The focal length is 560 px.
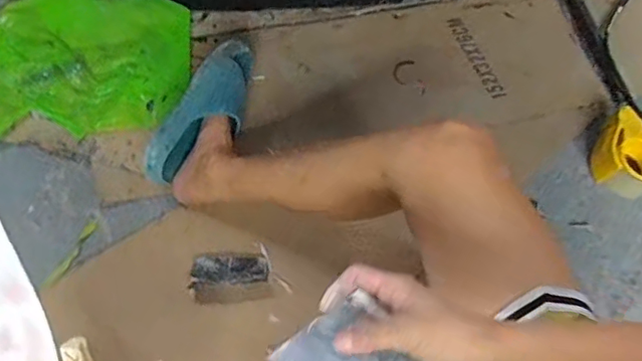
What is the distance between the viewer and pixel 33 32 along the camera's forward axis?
3.153ft

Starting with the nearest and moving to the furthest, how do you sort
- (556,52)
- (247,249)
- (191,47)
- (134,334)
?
1. (134,334)
2. (247,249)
3. (191,47)
4. (556,52)

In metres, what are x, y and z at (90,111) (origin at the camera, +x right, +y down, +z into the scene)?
(-0.393, -0.118, 0.924)

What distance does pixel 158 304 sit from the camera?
0.798m

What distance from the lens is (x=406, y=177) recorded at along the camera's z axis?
60.8 centimetres

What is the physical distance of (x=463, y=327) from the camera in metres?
0.440

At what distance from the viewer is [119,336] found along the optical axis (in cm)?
77.8

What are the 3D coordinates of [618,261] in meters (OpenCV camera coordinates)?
(0.465, 0.126, 0.935)

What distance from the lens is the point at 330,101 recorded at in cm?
99.0

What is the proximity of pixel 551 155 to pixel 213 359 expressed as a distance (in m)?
0.657

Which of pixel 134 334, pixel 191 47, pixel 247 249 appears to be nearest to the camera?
pixel 134 334

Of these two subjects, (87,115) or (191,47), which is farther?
(191,47)

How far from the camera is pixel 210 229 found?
2.831ft

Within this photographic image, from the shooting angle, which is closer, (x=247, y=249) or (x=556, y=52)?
(x=247, y=249)

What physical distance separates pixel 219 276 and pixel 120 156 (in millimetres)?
265

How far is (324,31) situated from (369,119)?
191mm

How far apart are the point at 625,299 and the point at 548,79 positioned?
1.351ft

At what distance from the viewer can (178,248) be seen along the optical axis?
2.745 ft

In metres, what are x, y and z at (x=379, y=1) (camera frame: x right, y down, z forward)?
(0.117, -0.366, 1.140)

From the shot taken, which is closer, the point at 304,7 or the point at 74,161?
the point at 74,161

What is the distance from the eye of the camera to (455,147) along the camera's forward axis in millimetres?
587

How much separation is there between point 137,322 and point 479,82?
729 mm

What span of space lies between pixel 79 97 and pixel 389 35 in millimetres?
582
